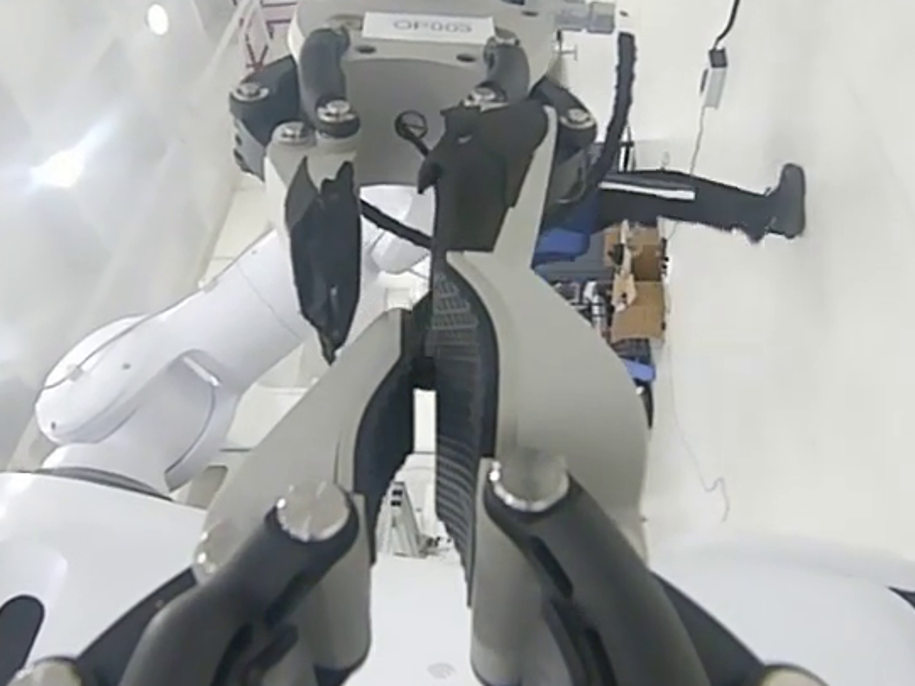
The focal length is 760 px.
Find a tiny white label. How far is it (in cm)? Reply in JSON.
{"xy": [384, 24], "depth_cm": 20.0}
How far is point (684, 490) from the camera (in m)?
4.220
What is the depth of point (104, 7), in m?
5.811
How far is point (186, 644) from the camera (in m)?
0.072
